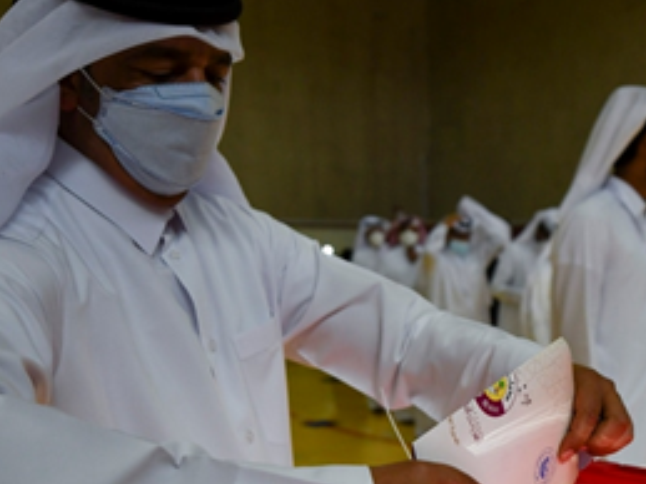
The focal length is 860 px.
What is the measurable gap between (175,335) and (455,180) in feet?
50.3

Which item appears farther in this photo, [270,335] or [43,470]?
[270,335]

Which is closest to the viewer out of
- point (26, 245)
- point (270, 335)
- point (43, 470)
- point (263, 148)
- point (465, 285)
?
point (43, 470)

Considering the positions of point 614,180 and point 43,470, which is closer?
point 43,470

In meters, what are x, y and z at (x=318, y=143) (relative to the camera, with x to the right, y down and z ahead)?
(-0.03, -1.71, 15.44)

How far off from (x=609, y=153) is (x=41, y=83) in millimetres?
2464

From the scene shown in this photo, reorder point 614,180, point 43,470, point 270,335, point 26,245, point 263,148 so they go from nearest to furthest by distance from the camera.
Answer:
point 43,470 < point 26,245 < point 270,335 < point 614,180 < point 263,148

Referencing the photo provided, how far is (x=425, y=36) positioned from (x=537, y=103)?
11.1 ft

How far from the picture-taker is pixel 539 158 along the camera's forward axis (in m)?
14.6

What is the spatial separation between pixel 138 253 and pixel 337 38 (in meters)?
15.2

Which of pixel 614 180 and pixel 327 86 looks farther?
pixel 327 86

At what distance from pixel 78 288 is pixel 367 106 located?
1543 cm

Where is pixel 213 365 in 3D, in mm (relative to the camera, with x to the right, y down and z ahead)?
(-147, 171, 1215)

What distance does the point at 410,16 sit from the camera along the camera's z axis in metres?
17.1

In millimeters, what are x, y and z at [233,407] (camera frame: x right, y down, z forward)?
(-121, 232, 1219)

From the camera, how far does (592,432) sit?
95 cm

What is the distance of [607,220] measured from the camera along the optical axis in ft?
10.0

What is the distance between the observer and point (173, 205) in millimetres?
1317

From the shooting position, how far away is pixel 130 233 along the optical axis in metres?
1.25

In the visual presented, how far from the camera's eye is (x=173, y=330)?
3.92 ft

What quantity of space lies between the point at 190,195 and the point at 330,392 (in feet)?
25.6

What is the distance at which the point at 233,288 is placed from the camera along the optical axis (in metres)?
1.32

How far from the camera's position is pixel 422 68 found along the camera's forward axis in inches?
674
